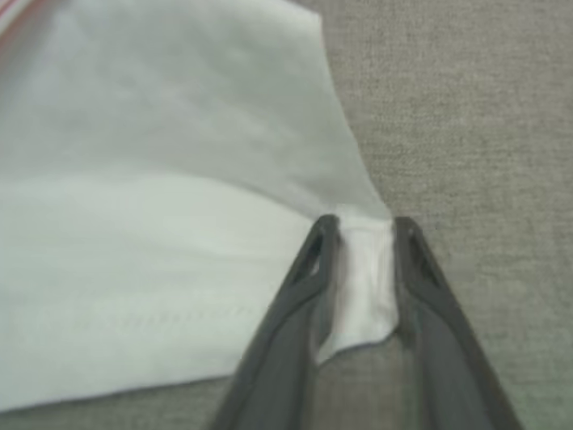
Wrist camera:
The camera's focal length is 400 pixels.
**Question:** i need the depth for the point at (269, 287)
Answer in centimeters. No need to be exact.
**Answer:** Looking through the camera, the point at (269, 287) is about 8 cm away.

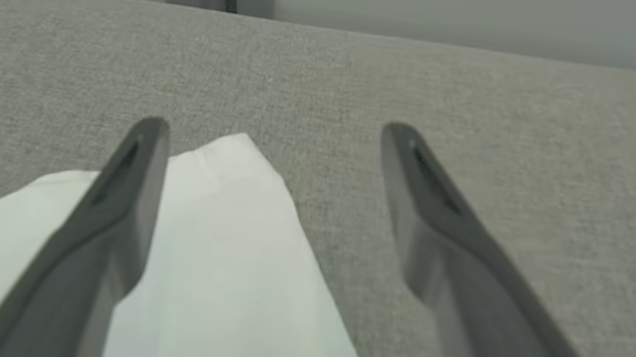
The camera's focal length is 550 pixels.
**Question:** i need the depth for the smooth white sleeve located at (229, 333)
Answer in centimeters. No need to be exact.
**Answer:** Looking through the camera, the smooth white sleeve located at (229, 333) is about 16 cm away.

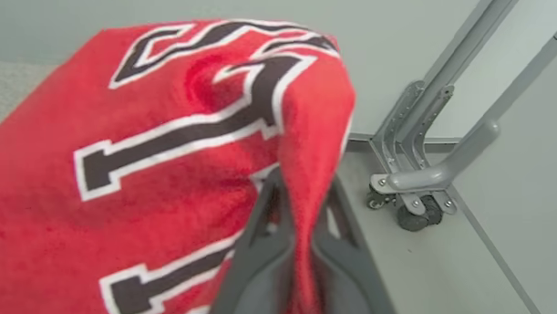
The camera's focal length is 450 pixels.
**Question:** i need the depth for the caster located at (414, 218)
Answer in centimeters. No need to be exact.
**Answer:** Looking through the camera, the caster located at (414, 218) is about 86 cm away.

